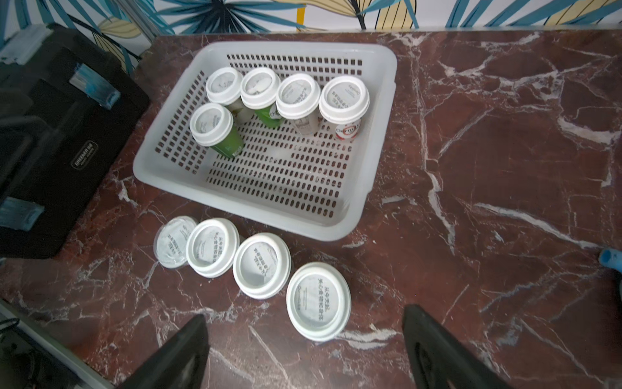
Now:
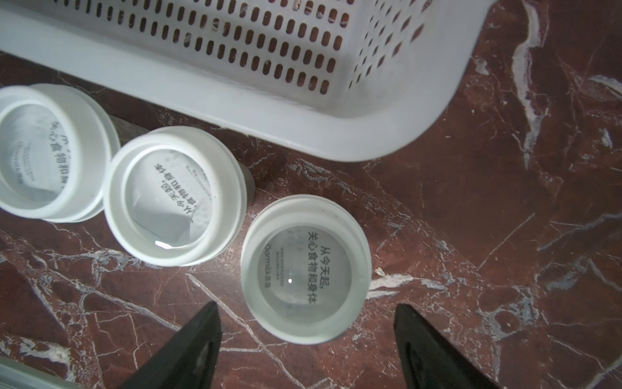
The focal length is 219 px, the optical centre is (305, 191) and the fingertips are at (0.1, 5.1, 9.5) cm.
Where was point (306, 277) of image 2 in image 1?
[317, 304]
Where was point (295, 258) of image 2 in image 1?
[312, 294]
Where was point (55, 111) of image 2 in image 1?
[221, 227]
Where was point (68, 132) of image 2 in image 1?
[224, 235]
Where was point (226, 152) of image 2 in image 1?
[283, 243]
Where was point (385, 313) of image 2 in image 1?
[380, 362]
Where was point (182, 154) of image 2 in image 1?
[266, 243]
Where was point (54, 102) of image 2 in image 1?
[221, 224]
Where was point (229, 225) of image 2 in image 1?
[282, 275]
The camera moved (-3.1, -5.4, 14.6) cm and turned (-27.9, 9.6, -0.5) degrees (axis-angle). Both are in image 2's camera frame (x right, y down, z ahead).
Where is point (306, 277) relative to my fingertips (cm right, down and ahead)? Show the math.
Match in image 1: (317, 304)
Lens distortion: small, but non-square pixels can throw off triangulation
Depth by eye ≈ 12.1 cm
Right of the camera ≈ 0.0 cm
Down from the camera ≈ 4.5 cm
Offset = (right, down, depth) − fingertips = (0.0, 4.5, 12.1) − (0.1, 5.1, 9.5) = (-0.1, -0.6, 2.6) cm
Would closing now pinch that exact spot? no
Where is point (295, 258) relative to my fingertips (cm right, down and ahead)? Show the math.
Match in image 1: (312, 294)
Lens distortion: small, but non-square pixels can throw off triangulation
Depth by eye ≈ 12.0 cm
Right of the camera ≈ -0.5 cm
Down from the camera ≈ 3.5 cm
Offset = (right, down, depth) − fingertips = (-0.5, 3.5, 12.0) − (0.1, 5.1, 9.5) = (-0.6, -1.6, 2.5) cm
Would closing now pinch that exact spot? no
